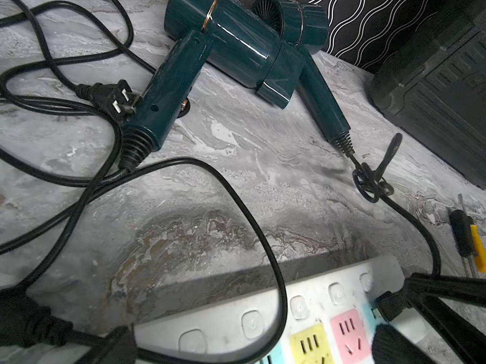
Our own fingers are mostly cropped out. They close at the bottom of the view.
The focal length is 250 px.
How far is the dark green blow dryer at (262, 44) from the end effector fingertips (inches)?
about 10.8 inches
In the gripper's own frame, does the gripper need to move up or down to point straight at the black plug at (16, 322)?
down
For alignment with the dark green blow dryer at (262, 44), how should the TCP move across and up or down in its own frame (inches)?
right by 0.3 inches, then up by 4.0 inches
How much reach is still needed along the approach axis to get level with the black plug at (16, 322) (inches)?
about 1.0 inches
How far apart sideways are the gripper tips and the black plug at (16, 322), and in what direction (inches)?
left by 4.7 inches
